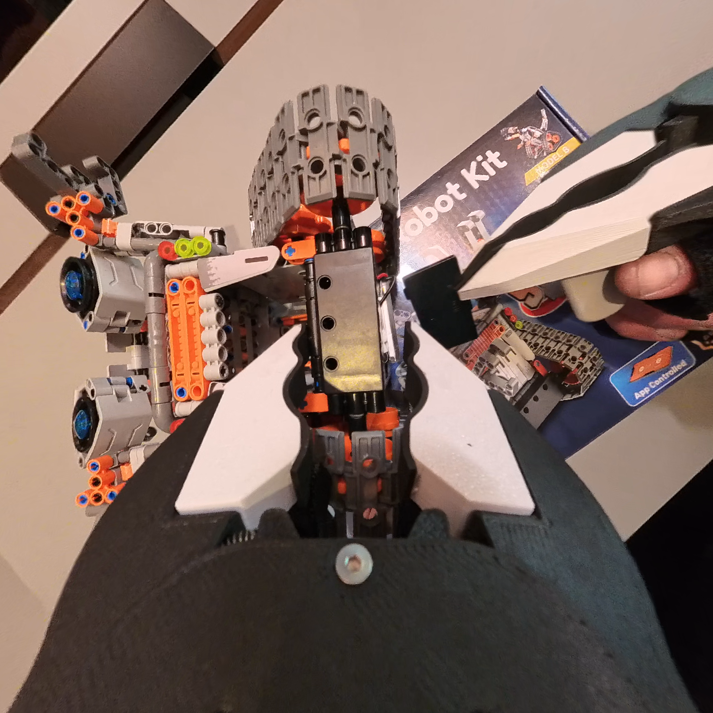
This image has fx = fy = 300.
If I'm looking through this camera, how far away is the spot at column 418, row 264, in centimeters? About 22.4 cm from the camera.
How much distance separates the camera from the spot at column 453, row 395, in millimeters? It's about 90 mm away.
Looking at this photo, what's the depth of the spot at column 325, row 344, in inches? Somewhere near 4.6 in.
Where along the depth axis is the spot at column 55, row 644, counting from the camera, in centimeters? 4.4 cm from the camera.
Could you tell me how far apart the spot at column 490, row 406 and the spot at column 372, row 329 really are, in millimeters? It comes to 50 mm.
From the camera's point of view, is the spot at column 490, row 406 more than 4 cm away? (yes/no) yes
